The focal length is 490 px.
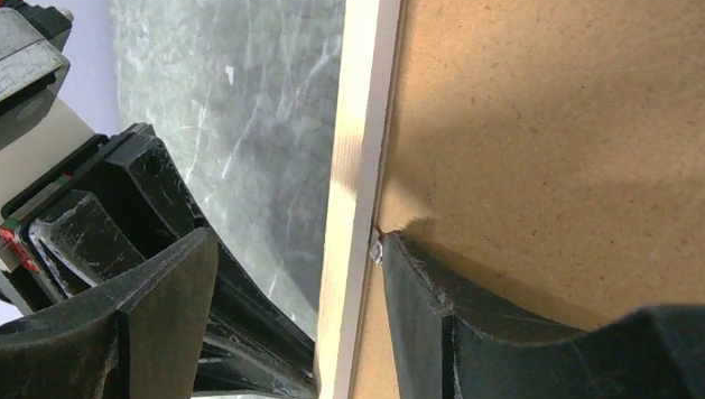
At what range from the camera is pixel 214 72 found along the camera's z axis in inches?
11.13

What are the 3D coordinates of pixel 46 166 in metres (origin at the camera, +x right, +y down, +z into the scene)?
(-0.111, -0.012, 0.167)

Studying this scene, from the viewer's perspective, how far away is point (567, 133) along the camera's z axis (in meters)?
0.106

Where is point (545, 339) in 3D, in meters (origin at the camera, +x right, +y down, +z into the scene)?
(0.026, 0.019, 0.068)

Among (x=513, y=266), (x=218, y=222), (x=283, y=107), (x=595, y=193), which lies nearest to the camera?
(x=595, y=193)

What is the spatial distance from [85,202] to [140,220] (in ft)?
0.093

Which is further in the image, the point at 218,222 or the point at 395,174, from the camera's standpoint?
the point at 218,222

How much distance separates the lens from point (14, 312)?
0.580m

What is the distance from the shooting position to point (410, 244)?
0.126 meters

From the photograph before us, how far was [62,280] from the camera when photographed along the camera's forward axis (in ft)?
0.529

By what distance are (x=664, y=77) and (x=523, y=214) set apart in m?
0.041

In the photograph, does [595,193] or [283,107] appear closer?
[595,193]

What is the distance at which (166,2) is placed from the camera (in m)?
0.334

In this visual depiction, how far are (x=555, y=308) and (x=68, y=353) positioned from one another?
100 millimetres

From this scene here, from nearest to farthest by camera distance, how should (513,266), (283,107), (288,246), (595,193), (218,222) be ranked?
1. (595,193)
2. (513,266)
3. (283,107)
4. (288,246)
5. (218,222)

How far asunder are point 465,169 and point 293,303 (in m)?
0.150

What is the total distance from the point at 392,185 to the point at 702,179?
8.1 centimetres

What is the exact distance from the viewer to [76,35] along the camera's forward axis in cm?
49.7

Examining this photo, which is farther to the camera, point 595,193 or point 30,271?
point 30,271

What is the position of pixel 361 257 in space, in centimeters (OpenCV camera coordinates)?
(0.3, 2.0, 16.8)

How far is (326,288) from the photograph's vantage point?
181mm

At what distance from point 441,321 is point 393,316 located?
5.0cm

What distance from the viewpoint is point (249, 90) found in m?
0.248
